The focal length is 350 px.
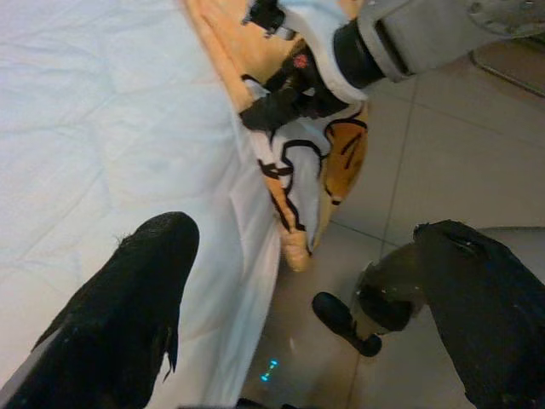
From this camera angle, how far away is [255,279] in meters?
0.315

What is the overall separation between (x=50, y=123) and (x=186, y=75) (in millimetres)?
120

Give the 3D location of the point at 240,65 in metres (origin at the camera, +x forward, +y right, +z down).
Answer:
(0.314, -0.033, -0.129)

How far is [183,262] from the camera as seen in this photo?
89 millimetres

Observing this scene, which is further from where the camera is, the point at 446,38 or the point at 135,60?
the point at 135,60

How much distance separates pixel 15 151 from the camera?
26.7 centimetres

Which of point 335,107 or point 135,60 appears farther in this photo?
point 135,60

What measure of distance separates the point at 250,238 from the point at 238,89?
133 millimetres

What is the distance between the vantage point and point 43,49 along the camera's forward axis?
1.027 ft

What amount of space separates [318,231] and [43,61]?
0.311 m

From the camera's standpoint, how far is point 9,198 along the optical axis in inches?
9.87

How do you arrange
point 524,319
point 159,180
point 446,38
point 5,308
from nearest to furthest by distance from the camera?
point 524,319 → point 446,38 → point 5,308 → point 159,180

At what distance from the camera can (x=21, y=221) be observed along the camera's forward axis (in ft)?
0.802

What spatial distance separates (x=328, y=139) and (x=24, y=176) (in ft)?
0.925

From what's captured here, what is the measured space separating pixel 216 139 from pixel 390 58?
156 millimetres

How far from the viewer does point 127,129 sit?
0.943ft

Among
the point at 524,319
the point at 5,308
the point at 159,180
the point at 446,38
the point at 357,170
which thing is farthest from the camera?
the point at 357,170

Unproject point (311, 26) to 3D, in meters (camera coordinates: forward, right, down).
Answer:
(0.221, 0.022, -0.115)

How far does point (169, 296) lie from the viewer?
3.10 inches

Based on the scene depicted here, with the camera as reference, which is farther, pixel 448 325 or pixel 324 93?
pixel 324 93

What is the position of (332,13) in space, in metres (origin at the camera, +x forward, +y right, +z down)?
(0.231, 0.038, -0.130)

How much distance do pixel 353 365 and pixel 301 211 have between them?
592 millimetres

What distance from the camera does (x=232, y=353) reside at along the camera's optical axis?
0.293m
